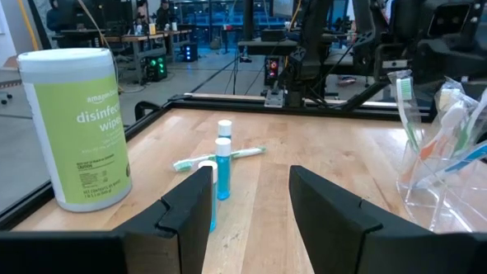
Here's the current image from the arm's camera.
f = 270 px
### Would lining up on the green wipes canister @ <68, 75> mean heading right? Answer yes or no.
No

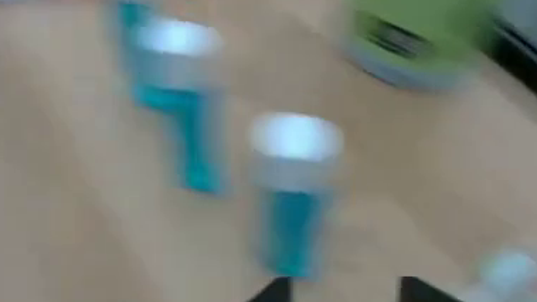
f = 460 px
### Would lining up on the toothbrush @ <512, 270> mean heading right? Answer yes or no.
Yes

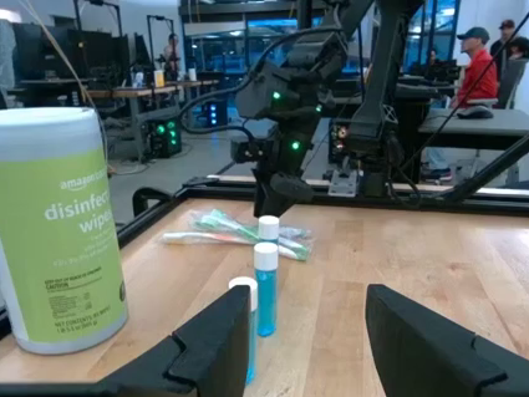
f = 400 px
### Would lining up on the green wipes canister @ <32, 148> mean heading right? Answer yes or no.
No

